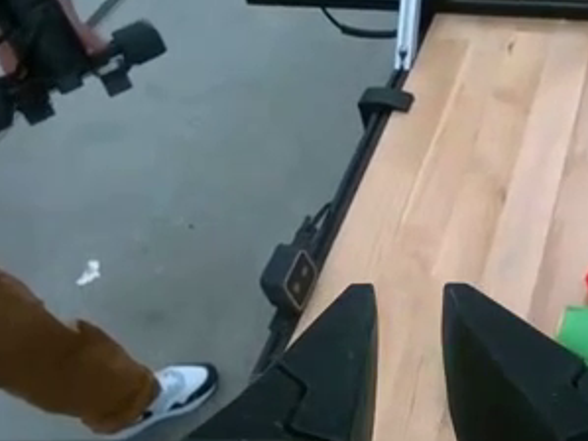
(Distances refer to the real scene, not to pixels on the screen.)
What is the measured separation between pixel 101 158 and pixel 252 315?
0.912m

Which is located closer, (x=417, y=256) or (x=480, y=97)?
(x=417, y=256)

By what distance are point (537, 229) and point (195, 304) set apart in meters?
1.302

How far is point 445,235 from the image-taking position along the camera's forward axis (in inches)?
23.42

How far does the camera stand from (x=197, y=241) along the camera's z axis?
6.186 ft

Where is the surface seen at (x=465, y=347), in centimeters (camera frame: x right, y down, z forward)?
(2.4, 1.8, 8.8)

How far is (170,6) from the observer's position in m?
2.734

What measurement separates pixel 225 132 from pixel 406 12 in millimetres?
1433

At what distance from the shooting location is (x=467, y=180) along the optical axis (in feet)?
2.072

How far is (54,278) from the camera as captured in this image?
1.957 metres

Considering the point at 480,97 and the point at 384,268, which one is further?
the point at 480,97

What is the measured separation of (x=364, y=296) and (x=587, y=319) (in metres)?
0.424

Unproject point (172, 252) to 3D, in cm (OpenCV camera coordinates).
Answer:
(-34.9, 9.4, 188.9)

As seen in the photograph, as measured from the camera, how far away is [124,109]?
2371mm

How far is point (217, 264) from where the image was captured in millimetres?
1816

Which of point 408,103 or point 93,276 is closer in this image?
point 408,103

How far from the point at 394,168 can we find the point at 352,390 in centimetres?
61.7

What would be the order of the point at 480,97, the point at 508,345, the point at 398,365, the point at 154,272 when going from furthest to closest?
1. the point at 154,272
2. the point at 480,97
3. the point at 398,365
4. the point at 508,345

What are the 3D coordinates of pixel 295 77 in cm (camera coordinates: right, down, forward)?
(1.2, -50.2, 221.5)

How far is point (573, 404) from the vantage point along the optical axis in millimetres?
63

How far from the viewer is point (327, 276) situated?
614 millimetres

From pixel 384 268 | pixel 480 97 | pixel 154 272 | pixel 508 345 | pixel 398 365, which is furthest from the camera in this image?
pixel 154 272
